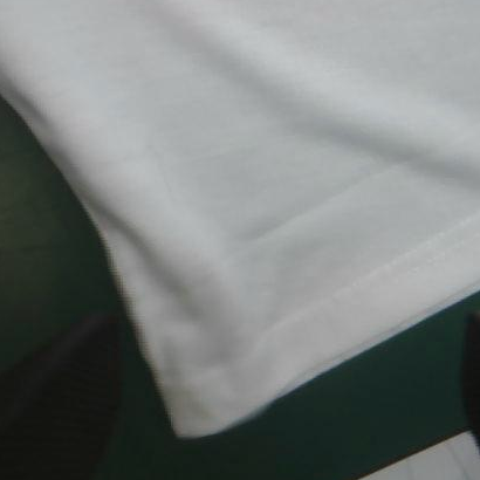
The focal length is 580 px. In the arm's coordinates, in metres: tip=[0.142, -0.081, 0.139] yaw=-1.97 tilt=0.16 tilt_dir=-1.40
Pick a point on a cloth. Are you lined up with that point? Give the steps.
Cloth: at (293, 200)
Spot straight below the gripper: (264, 242)
Offset right in the picture ≈ 0.009 m
Offset up in the picture ≈ 0.014 m
Picture right, in the arm's axes = (cos(yaw), sin(yaw)) = (cos(-1.97), sin(-1.97)) = (-0.389, -0.921)
Picture up, in the arm's axes = (-sin(yaw), cos(yaw)) = (0.921, -0.389)
Move = offset right × picture right + offset up × picture up = 0.009 × (-0.389, -0.921) + 0.014 × (0.921, -0.389) = (0.009, -0.014) m
New position = tip + move = (0.142, -0.081) + (0.009, -0.014) = (0.151, -0.095) m
Length of the move = √(0.009² + (-0.014)²) = 0.017 m
Lined up (within 0.02 m)? 0.017 < 0.02, so yes
